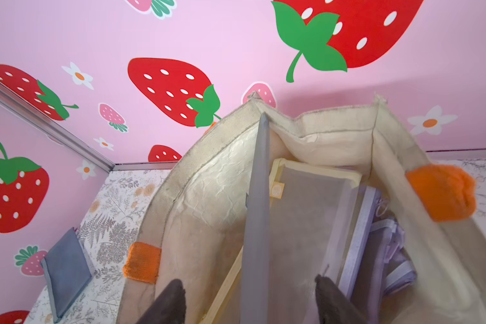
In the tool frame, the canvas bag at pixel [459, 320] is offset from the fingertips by 15 cm right, 8 cm down and 3 cm forward.
